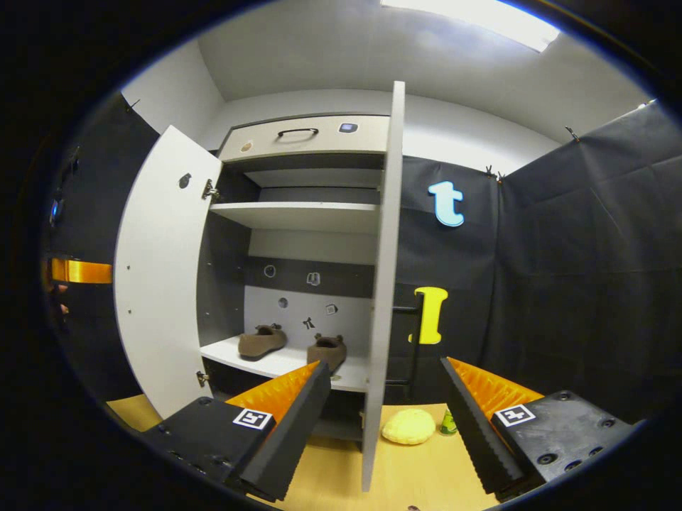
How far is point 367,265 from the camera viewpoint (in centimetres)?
75.7

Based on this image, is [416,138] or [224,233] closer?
[224,233]

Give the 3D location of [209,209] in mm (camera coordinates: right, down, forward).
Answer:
(-388, -148, 563)

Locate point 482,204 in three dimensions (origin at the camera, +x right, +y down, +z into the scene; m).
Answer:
(0.695, -0.299, 0.941)

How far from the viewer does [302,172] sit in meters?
0.655

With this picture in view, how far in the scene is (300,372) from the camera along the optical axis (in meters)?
0.128

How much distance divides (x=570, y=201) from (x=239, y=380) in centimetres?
147.1

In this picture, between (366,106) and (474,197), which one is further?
(366,106)

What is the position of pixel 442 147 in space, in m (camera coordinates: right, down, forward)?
(0.613, -0.799, 1.180)

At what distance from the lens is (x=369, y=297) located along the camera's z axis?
0.737 meters

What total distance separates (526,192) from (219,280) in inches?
52.00

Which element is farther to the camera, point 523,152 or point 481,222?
point 523,152

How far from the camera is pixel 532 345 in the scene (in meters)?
0.594

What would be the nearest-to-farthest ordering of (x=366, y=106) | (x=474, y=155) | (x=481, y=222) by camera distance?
(x=481, y=222), (x=474, y=155), (x=366, y=106)

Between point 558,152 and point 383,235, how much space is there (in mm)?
1079

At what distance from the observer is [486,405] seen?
65 millimetres

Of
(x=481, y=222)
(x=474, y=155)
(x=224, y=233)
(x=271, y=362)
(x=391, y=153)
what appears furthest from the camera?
(x=474, y=155)

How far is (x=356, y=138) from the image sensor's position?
50.2 centimetres

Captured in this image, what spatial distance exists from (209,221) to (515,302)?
1.200 m

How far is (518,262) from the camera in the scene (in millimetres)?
765

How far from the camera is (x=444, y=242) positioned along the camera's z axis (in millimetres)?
937

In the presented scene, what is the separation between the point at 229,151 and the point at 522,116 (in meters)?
2.337

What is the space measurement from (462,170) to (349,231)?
0.787 metres
